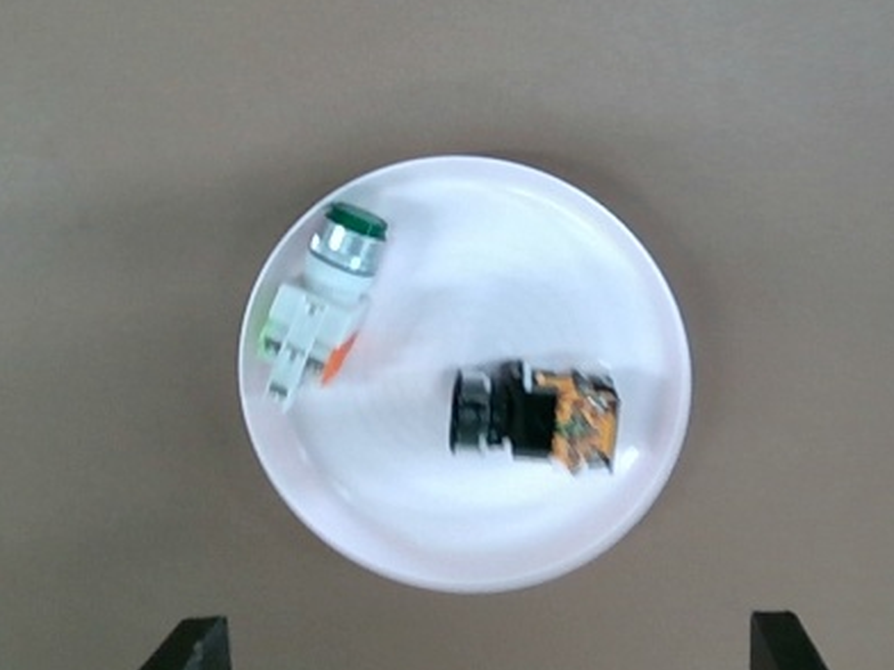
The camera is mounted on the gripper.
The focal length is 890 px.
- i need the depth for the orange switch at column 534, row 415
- 35.4 cm
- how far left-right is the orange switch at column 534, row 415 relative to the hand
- right: 0.7 cm
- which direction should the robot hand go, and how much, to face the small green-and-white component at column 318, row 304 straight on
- left: 7.6 cm, up: 4.1 cm
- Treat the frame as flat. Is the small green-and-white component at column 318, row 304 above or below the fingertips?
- above
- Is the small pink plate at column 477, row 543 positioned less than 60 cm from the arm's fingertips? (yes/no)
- yes
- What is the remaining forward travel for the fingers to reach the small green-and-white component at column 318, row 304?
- 18.1 cm
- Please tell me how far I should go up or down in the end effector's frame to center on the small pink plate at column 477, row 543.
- down: 7.1 cm
